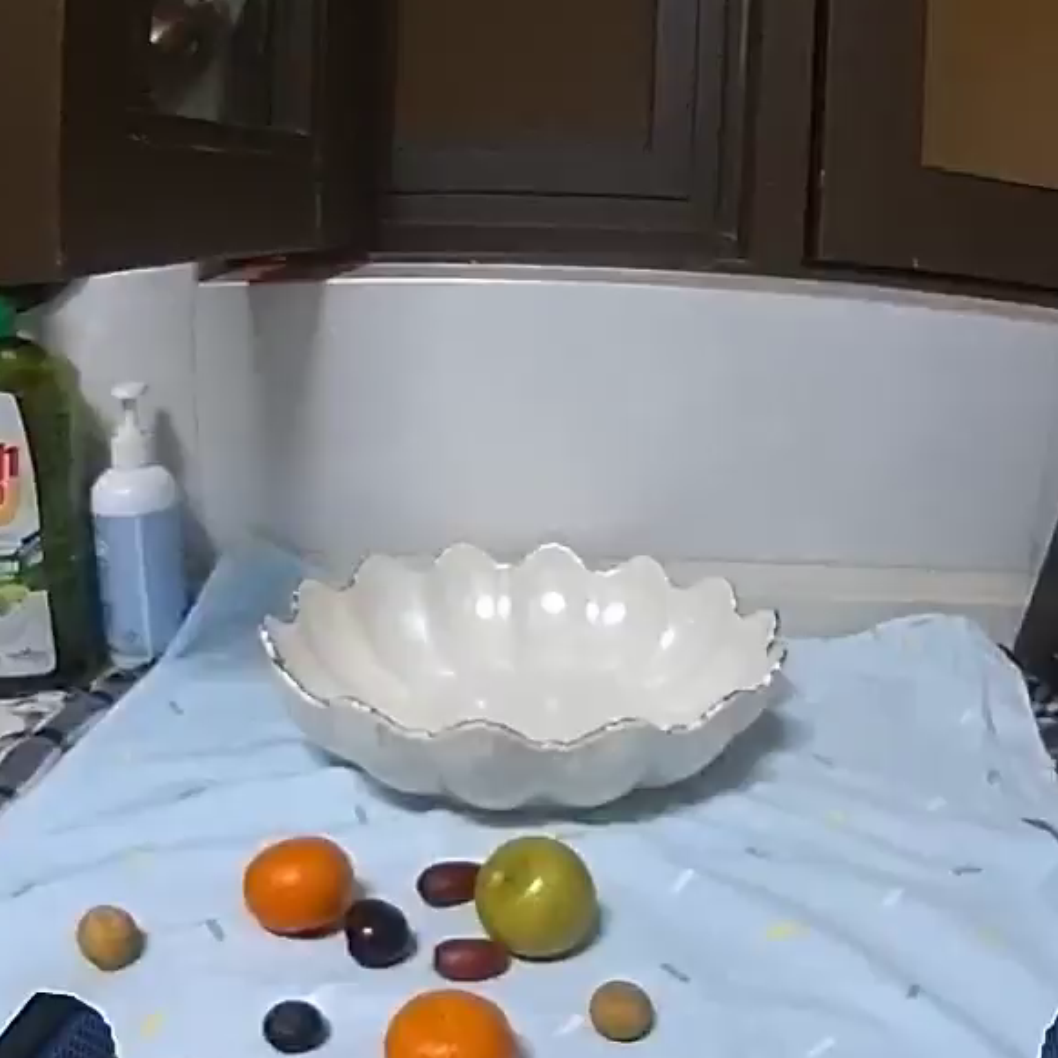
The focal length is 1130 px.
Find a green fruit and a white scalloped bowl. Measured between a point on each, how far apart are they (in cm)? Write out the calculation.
Green fruit: pixel (538, 904), depth ≈ 42.9 cm
White scalloped bowl: pixel (547, 681), depth ≈ 68.7 cm
Offset across the image ≈ 8.2 cm
Depth offset = 68.7 - 42.9 = 25.8 cm
Distance = sqrt(offset across the image^2 + depth offset^2) = sqrt(8.2^2 + 25.8^2) = 27.1 cm
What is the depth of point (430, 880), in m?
0.47
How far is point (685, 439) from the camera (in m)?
0.73
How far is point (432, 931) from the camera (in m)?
0.46
